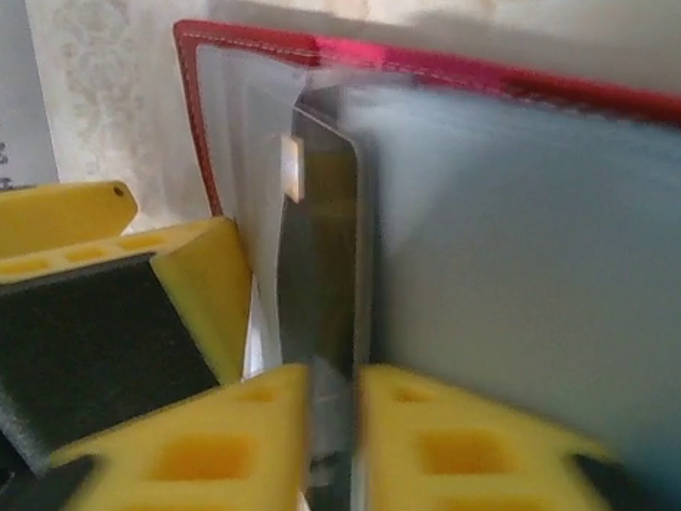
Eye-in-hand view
> In your own frame, how far and which ways do you need to move to touch the wallet at pixel (572, 248) in mm?
It's 26mm to the right, 37mm up and 15mm back.
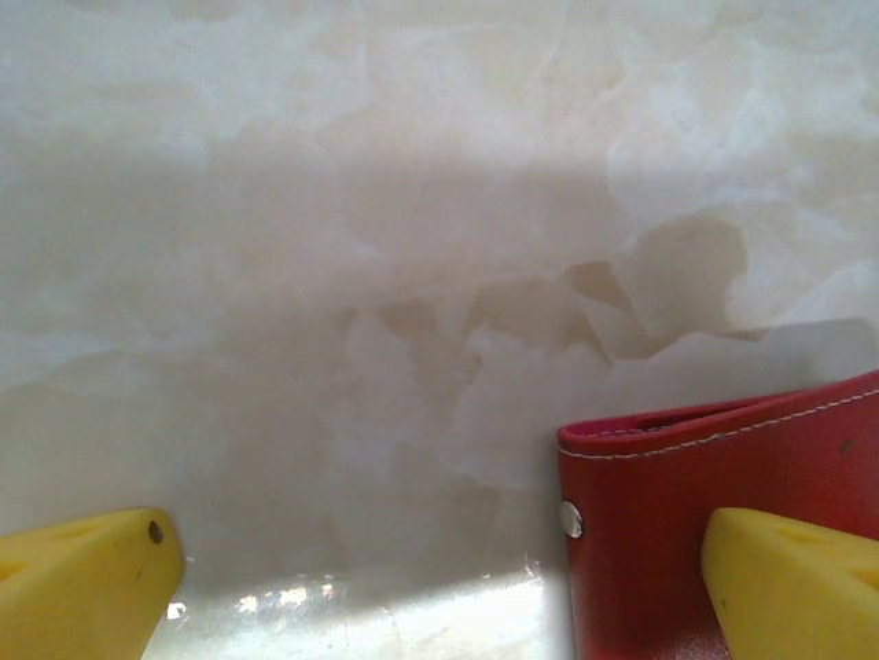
> In your own frame, how far and which ways do you need to move to touch the red card holder at pixel (646, 477) in mm?
It's 36mm to the right, 10mm up and 2mm forward.
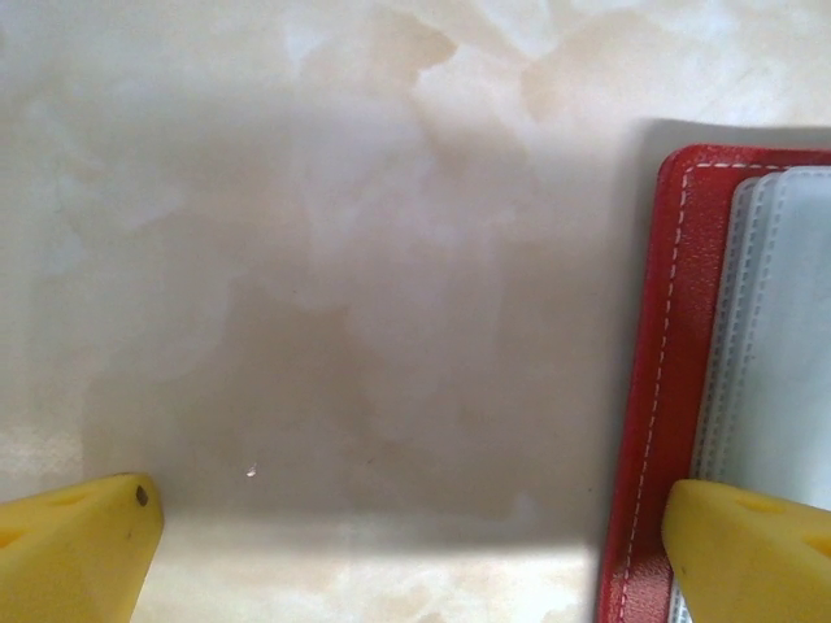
> In your own frame, how far and which ways do you need to move to touch the small red folding card holder at pixel (699, 178) in mm?
It's 47mm to the right, 56mm up and 16mm forward.
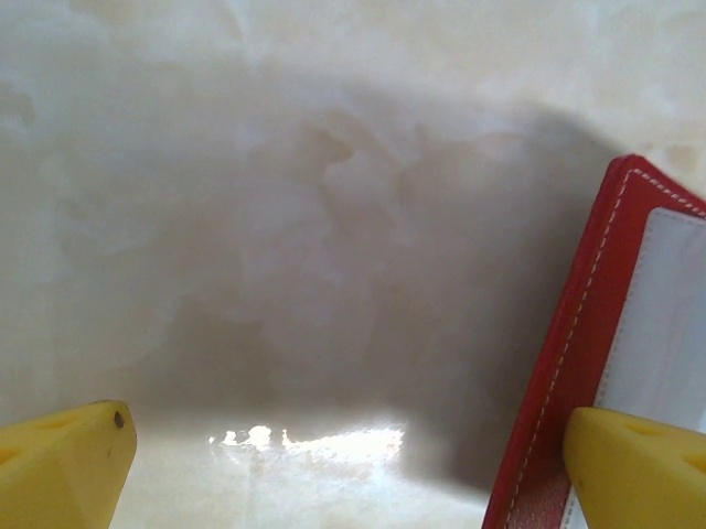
> In your own frame, how far and which ways do you need to move to touch the small red folding card holder at pixel (531, 490) in mm?
It's 40mm to the right, 14mm down and 5mm back.
